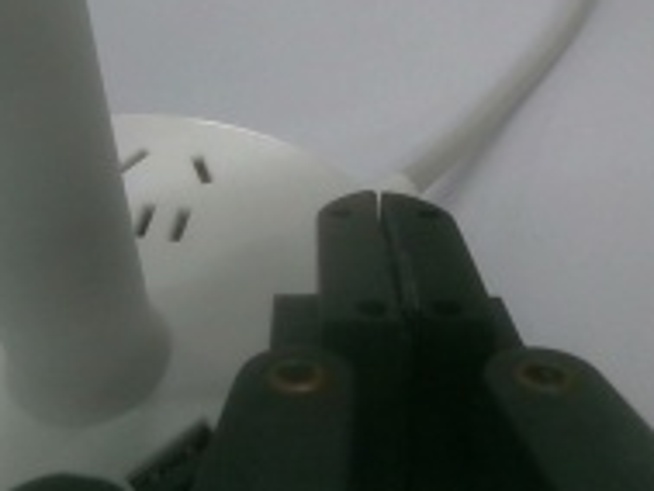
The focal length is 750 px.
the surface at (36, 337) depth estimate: 3.7 inches
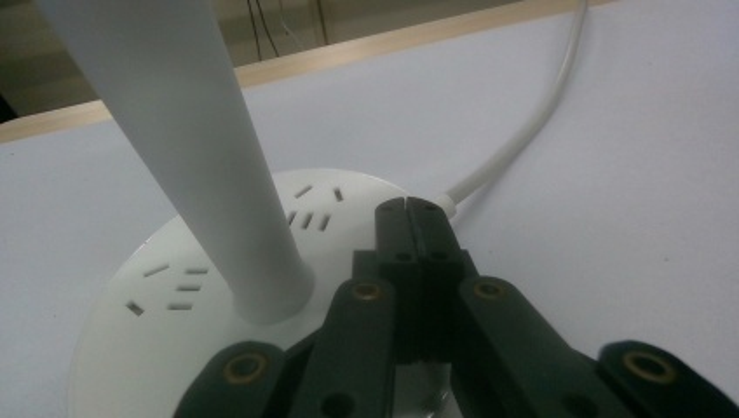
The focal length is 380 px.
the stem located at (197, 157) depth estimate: 2.7 inches
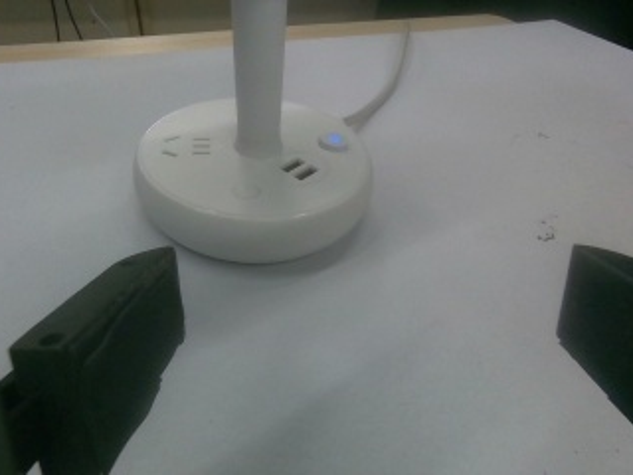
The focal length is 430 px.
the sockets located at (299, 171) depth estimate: 8.1 inches
